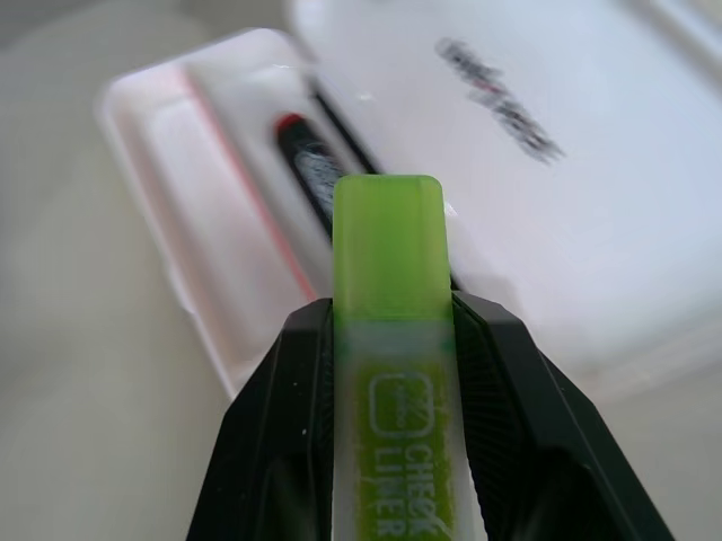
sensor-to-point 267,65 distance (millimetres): 207
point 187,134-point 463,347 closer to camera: point 463,347
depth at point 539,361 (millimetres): 68
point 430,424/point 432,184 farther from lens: point 432,184
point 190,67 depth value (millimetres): 194
